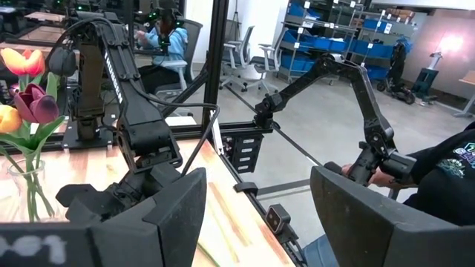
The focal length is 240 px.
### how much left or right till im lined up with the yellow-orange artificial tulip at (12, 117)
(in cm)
From here, 25.5 cm left.

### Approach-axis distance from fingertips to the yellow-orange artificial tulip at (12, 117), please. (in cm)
15.0 cm from the fingertips.

